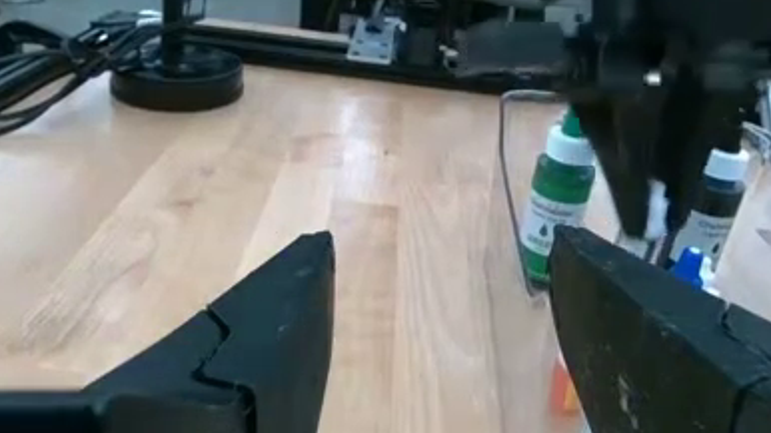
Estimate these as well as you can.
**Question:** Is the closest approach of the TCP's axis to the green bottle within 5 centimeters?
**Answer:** no

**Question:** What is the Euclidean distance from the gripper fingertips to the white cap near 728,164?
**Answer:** approx. 24.7 centimeters

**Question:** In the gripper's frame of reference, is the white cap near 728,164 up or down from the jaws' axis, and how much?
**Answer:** down 6.2 centimeters

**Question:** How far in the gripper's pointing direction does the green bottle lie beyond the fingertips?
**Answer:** approx. 20.4 centimeters

